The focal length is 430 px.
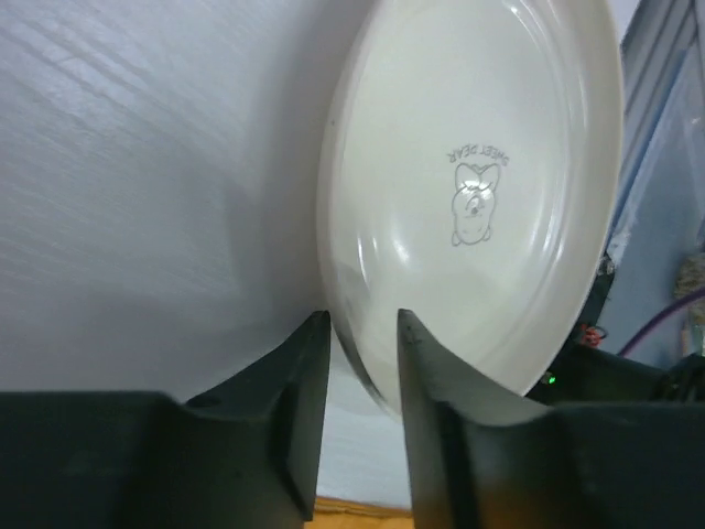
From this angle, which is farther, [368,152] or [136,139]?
[368,152]

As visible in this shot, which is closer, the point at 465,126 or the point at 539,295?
the point at 465,126

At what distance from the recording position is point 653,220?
381 mm

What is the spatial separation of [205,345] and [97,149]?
5.6cm

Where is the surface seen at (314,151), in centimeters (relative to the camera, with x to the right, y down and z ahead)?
(-1.3, -3.4, 12.9)

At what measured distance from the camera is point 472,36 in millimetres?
161

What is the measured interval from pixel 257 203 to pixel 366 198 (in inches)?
1.54

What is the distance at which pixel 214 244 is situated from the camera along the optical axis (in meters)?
0.115

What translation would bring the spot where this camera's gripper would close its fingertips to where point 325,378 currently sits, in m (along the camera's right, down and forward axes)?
(-0.010, 0.014, -0.025)

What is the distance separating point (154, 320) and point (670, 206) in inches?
18.29

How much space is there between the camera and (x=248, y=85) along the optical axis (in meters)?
0.111

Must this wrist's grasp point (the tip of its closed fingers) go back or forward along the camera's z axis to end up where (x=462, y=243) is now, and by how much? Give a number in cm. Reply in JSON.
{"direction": "forward", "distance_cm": 3.6}

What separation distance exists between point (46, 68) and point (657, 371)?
28.7 centimetres

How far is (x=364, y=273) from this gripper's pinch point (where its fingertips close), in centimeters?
1.6

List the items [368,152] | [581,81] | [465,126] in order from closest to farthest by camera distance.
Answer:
[368,152]
[465,126]
[581,81]

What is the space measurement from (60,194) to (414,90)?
0.110 m

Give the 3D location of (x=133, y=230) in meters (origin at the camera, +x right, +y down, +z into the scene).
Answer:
(-0.053, -0.008, 0.101)

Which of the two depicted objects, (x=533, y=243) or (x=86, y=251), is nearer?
(x=86, y=251)

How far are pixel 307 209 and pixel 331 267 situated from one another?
2.0 centimetres

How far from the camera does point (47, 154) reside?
8.7 centimetres

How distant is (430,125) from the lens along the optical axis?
15.6 centimetres

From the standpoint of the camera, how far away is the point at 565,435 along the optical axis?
0.032 meters

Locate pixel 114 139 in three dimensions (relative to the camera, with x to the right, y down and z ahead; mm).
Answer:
(-54, -28, 94)

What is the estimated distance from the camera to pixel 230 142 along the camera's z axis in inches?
4.40

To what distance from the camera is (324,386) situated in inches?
4.77

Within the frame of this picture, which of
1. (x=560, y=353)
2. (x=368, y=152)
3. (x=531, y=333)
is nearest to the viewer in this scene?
(x=368, y=152)

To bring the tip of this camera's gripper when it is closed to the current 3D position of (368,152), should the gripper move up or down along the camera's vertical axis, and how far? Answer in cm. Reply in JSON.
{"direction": "up", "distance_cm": 5.6}
